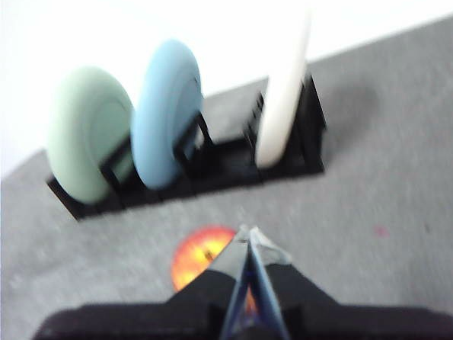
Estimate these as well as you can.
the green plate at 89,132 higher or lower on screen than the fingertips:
higher
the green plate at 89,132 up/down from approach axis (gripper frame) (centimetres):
down: 4.4
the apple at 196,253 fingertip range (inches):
6.1
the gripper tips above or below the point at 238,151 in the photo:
below
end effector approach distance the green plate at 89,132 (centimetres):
32.8
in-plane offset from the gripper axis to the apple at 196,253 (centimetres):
left: 4.3, then down: 9.0
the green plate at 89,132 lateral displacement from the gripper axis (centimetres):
left: 21.0
